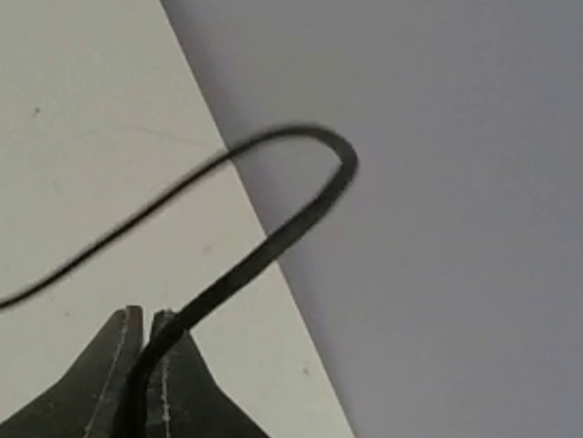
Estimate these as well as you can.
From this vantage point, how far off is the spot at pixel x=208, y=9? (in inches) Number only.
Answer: 27.9
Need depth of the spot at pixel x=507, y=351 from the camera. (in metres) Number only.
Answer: 0.621
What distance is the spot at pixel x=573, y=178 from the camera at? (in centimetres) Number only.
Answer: 56.2
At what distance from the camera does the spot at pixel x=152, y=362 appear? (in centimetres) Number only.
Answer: 11.5
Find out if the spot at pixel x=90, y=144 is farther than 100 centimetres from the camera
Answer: no
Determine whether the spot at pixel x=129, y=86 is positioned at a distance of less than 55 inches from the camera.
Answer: yes
